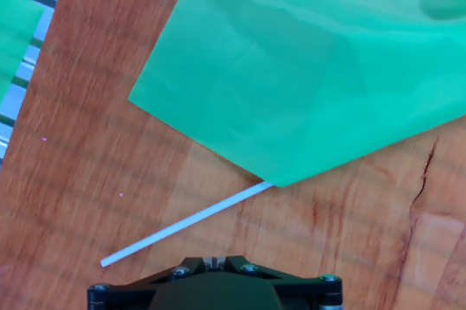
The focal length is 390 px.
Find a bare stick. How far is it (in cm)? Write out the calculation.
Position in the image: (184, 224)
Edges: (101, 263), (268, 183)
Size in the image = sqrt((268 - 101)^2 + (263 - 183)^2) = 185 px
Physical size: about 17.9 cm
Distance from the camera = focal length * physical size / size in the image = 390 * 17.9 / 185 = 37.7 cm
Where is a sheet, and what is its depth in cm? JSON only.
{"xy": [318, 87], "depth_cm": 36.4}
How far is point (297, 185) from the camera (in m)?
0.38
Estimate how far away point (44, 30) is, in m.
0.37
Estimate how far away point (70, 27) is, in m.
0.37
